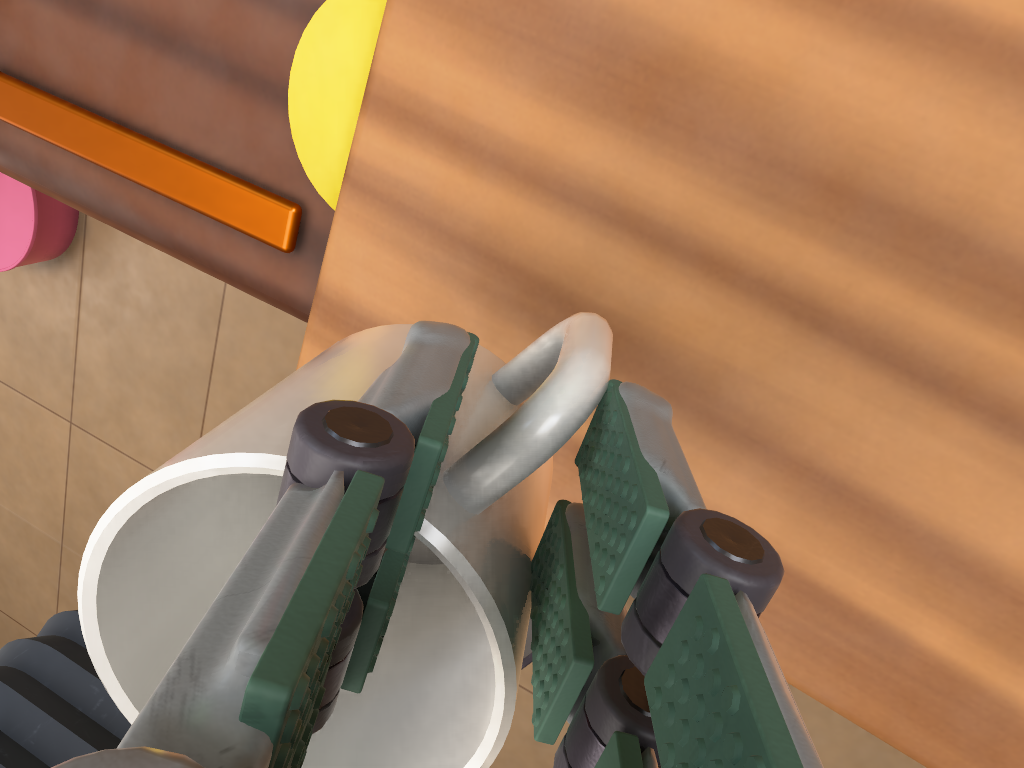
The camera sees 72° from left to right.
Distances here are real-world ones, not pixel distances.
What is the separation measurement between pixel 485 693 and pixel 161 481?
8.2 centimetres

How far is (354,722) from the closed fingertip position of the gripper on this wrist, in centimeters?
8.2

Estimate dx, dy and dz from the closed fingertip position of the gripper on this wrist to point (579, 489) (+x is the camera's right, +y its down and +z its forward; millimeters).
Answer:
(31, 22, 171)

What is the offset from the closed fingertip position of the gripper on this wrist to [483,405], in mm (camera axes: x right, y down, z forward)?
(-5, -18, 41)

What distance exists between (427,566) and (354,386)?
0.098m

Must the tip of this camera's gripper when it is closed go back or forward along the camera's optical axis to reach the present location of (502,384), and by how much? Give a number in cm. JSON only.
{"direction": "forward", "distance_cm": 5.3}

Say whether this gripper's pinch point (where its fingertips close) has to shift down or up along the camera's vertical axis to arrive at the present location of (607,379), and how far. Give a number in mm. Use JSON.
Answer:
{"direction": "up", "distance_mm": 24}

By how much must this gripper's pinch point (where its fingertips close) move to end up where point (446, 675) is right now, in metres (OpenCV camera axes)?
(-0.015, 0.051, 0.047)

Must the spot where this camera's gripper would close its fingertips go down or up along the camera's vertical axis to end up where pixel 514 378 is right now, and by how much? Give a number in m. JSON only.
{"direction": "up", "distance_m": 0.025}

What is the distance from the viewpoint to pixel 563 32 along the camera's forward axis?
0.254m

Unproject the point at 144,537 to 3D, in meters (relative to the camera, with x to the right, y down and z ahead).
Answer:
(-0.079, 0.033, 0.152)

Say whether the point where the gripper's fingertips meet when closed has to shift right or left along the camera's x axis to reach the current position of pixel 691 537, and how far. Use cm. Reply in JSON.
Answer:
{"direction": "right", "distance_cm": 2.6}

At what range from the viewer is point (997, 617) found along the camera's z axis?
0.250 metres

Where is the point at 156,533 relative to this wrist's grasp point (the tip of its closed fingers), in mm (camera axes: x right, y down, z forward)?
(-77, 10, 23)

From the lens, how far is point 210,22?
0.342 metres

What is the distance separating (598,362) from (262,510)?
121 mm

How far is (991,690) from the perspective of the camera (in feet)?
0.848

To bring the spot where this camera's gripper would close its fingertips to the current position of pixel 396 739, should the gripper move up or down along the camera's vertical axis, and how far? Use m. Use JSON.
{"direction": "down", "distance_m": 0.061}

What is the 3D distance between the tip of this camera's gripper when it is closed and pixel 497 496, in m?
0.002

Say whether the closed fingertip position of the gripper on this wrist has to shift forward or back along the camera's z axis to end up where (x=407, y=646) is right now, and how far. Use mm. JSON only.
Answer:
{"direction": "forward", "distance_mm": 65}
